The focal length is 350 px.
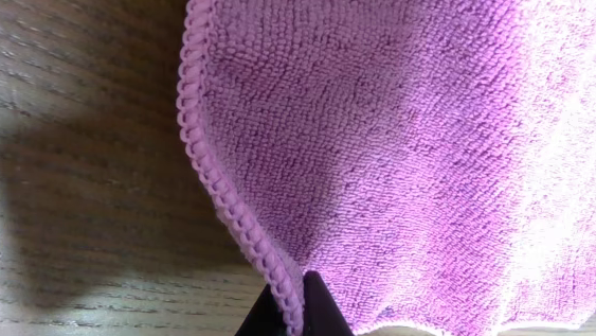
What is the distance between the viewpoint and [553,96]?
0.134 m

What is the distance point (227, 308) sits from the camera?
102 mm

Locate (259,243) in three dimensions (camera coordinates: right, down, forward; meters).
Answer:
(-0.009, 0.017, 0.079)

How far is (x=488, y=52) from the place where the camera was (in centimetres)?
10.1

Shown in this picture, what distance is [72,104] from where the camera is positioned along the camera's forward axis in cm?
6.6

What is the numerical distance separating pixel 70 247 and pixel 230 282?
4.2 cm

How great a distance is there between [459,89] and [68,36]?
0.329 feet

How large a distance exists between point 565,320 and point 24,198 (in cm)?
24.2

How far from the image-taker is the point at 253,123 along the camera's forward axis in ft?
0.266

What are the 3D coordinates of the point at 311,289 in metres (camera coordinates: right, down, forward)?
(0.003, 0.028, 0.079)

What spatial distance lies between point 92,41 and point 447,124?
0.096m

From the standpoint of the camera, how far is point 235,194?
77 mm

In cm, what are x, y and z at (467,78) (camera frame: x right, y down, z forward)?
(5.1, -2.7, 10.3)

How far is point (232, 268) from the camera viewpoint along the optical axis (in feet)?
0.319

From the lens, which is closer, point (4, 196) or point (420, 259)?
point (4, 196)

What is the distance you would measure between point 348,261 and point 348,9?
0.072m

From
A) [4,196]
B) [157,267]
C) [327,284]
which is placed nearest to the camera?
[4,196]

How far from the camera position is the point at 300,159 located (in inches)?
3.51

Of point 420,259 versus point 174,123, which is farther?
point 420,259

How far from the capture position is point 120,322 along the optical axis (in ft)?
0.286

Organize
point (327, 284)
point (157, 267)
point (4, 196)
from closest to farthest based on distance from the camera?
point (4, 196) → point (157, 267) → point (327, 284)

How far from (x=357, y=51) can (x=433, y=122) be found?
36mm

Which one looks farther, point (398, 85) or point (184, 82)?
point (398, 85)
